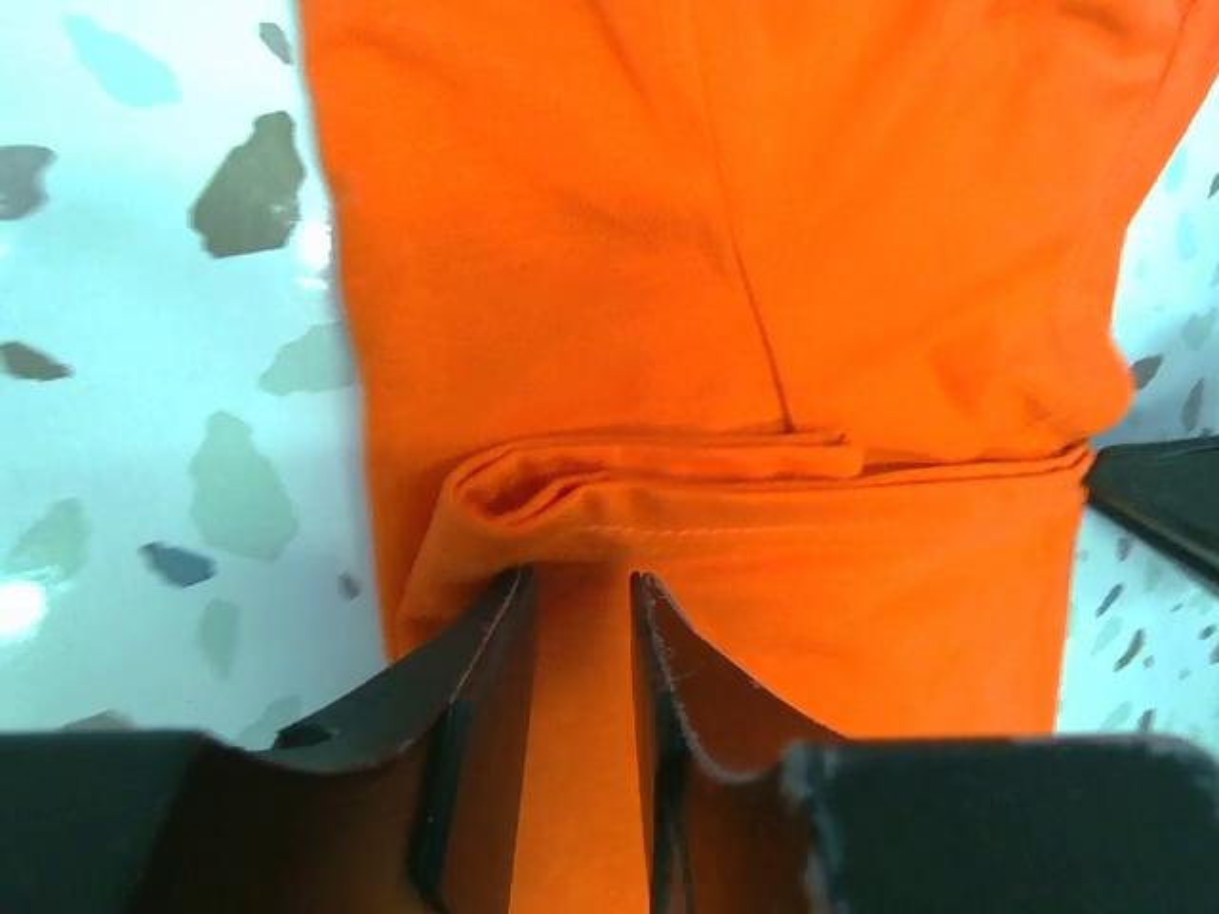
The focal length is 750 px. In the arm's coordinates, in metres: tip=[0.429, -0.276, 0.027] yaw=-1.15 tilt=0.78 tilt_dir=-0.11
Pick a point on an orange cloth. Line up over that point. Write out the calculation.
Orange cloth: at (730, 286)
Spot straight below the gripper: (573, 579)
Error right in the picture ≈ 0.037 m
Error up in the picture ≈ 0.059 m
Picture right, in the arm's axes = (cos(yaw), sin(yaw)) = (cos(-1.15), sin(-1.15)) = (0.408, -0.913)
Picture up, in the arm's axes = (-sin(yaw), cos(yaw)) = (0.913, 0.408)
Move = error right × picture right + error up × picture up = 0.037 × (0.408, -0.913) + 0.059 × (0.913, 0.408) = (0.069, -0.010) m
Goal = tip + move = (0.429, -0.276) + (0.069, -0.010) = (0.498, -0.286) m
Length of the move = √(0.069² + (-0.010)²) = 0.070 m
Lined up before moving (within 0.02 m)? 0.070 ≥ 0.02, so no
